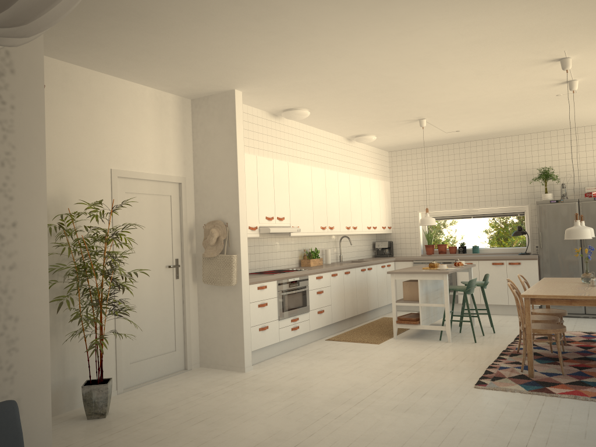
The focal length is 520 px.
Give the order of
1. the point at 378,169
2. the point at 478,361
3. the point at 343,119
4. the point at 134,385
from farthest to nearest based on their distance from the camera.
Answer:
the point at 378,169, the point at 343,119, the point at 478,361, the point at 134,385

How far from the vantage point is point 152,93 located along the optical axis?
204 inches

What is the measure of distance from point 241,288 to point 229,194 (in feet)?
3.22

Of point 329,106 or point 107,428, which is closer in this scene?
point 107,428

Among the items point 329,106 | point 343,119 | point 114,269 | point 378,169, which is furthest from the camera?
point 378,169

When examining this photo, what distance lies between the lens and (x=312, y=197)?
7.15 m

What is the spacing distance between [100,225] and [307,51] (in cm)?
236

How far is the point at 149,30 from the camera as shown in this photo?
379 centimetres

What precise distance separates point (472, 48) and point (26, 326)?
3972 millimetres

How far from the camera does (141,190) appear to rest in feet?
16.5

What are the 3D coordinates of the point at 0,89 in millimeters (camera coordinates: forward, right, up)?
(2128, -1225, 538)

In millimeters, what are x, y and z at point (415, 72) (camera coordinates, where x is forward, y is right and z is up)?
(5019, 1146, 1432)

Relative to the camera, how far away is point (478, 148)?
349 inches

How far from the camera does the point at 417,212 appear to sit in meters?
9.40

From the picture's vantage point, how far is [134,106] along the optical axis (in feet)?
16.3

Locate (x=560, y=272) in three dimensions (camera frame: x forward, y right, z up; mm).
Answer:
(7714, 3919, -792)

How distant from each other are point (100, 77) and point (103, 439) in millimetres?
3033

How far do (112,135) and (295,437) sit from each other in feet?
10.1

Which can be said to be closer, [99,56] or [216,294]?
[99,56]

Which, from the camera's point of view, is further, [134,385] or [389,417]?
[134,385]

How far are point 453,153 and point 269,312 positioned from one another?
5033mm

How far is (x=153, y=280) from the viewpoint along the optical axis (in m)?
5.11

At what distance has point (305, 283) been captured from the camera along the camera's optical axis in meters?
6.40
